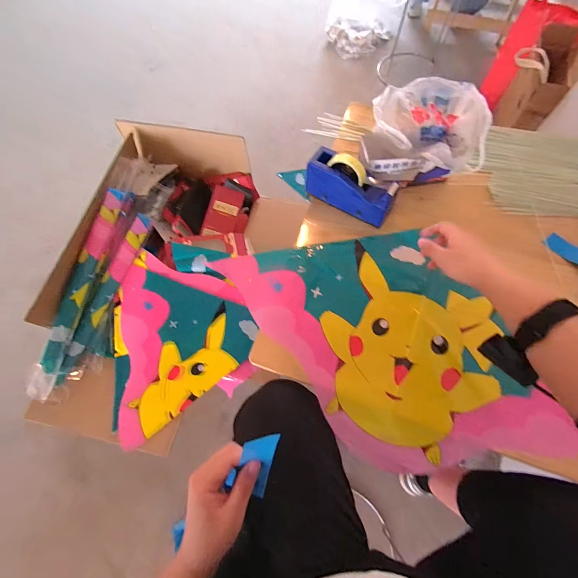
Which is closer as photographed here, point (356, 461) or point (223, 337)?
point (223, 337)

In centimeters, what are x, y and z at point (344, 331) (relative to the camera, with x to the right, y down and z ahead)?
(11.3, 8.7, 58.3)

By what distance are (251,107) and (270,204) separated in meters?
0.966

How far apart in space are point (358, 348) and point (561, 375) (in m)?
0.303

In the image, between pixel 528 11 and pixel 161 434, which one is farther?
pixel 528 11

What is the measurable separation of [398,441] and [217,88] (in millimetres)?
1986

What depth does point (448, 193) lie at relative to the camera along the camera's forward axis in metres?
0.716

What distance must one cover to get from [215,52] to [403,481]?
2.502 meters

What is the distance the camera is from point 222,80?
5.703 feet

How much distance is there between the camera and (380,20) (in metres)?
1.782

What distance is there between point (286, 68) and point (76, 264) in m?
1.753

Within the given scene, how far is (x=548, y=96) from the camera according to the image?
3.691ft

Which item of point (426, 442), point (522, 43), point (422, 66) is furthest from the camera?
point (422, 66)

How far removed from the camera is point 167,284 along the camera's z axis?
83.7 centimetres

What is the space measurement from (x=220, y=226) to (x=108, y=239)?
1.061 feet

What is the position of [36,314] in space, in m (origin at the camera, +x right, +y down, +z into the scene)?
(-0.623, 0.062, 0.708)

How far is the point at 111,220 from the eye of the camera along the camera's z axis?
80.7cm

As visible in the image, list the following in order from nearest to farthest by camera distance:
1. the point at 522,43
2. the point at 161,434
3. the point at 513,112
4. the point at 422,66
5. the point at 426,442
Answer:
the point at 426,442 < the point at 161,434 < the point at 513,112 < the point at 522,43 < the point at 422,66

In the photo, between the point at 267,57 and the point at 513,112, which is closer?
the point at 513,112

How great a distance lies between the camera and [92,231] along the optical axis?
797 millimetres

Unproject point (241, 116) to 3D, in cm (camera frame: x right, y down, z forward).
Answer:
(-26.5, -95.8, 159.3)

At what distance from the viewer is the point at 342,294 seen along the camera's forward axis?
0.619 meters

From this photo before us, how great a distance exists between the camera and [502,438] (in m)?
0.521
